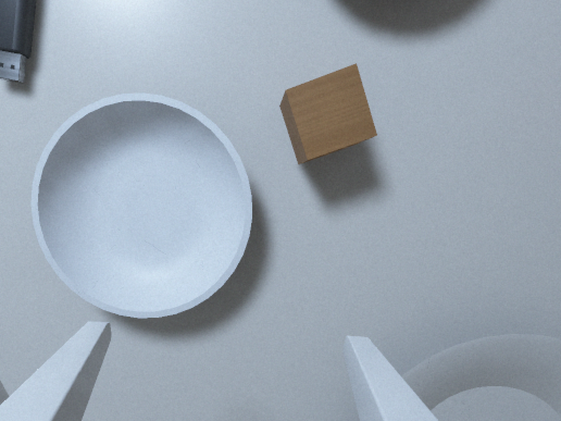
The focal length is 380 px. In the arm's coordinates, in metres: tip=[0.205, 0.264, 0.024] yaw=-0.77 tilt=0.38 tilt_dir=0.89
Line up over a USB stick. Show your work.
USB stick: at (13, 29)
Spot straight below the gripper: (237, 268)
Gap right in the image ≈ -0.103 m
Gap up in the image ≈ 0.103 m
Image right, in the arm's axes = (cos(yaw), sin(yaw)) = (cos(-0.77), sin(-0.77)) = (0.718, -0.696)
Image up, in the arm's axes = (-sin(yaw), cos(yaw)) = (0.696, 0.718)
Move = gap right × image right + gap up × image up = -0.103 × (0.718, -0.696) + 0.103 × (0.696, 0.718) = (-0.002, 0.146) m
Goal = tip + move = (0.205, 0.264) + (-0.002, 0.146) = (0.203, 0.410) m
Length of the move = √((-0.002)² + 0.146²) = 0.146 m
Already lined up (within 0.02 m)? 0.146 ≥ 0.02, so no
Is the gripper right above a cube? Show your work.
Cube: at (327, 114)
Spot straight below the gripper: (237, 268)
Gap right in the image ≈ 0.033 m
Gap up in the image ≈ 0.070 m
Image right, in the arm's axes = (cos(yaw), sin(yaw)) = (cos(-0.77), sin(-0.77)) = (0.718, -0.696)
Image up, in the arm's axes = (-sin(yaw), cos(yaw)) = (0.696, 0.718)
Move = gap right × image right + gap up × image up = 0.033 × (0.718, -0.696) + 0.070 × (0.696, 0.718) = (0.072, 0.027) m
Goal = tip + move = (0.205, 0.264) + (0.072, 0.027) = (0.277, 0.291) m
Length of the move = √(0.072² + 0.027²) = 0.077 m
Lined up (within 0.02 m)? 0.077 ≥ 0.02, so no
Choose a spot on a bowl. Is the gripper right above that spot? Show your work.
Bowl: at (141, 205)
Spot straight below the gripper: (237, 268)
Gap right in the image ≈ -0.047 m
Gap up in the image ≈ 0.030 m
Image right, in the arm's axes = (cos(yaw), sin(yaw)) = (cos(-0.77), sin(-0.77)) = (0.718, -0.696)
Image up, in the arm's axes = (-sin(yaw), cos(yaw)) = (0.696, 0.718)
Move = gap right × image right + gap up × image up = -0.047 × (0.718, -0.696) + 0.030 × (0.696, 0.718) = (-0.013, 0.054) m
Goal = tip + move = (0.205, 0.264) + (-0.013, 0.054) = (0.192, 0.318) m
Length of the move = √((-0.013)² + 0.054²) = 0.056 m
Lined up (within 0.02 m)? 0.056 ≥ 0.02, so no
